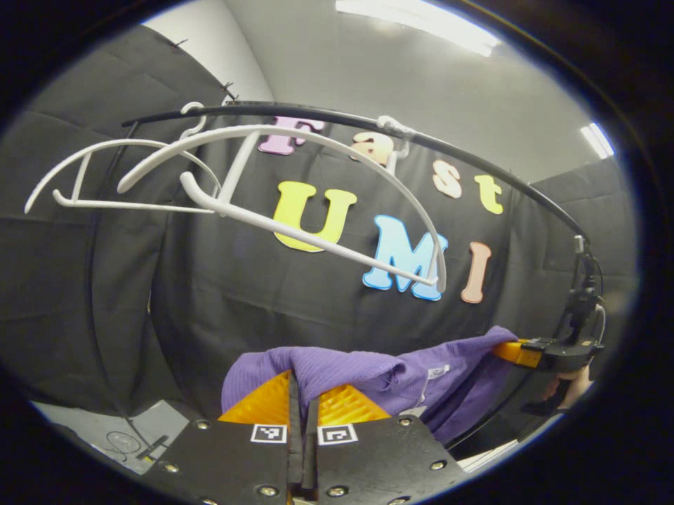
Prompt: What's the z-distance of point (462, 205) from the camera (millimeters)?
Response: Roughly 843 millimeters from the viewpoint.

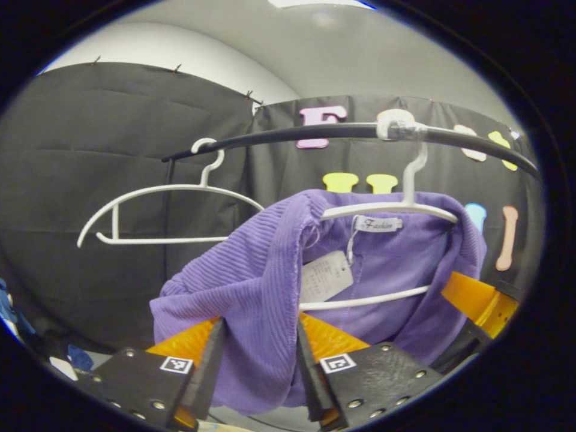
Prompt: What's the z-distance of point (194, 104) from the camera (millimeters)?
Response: Roughly 810 millimeters from the viewpoint.

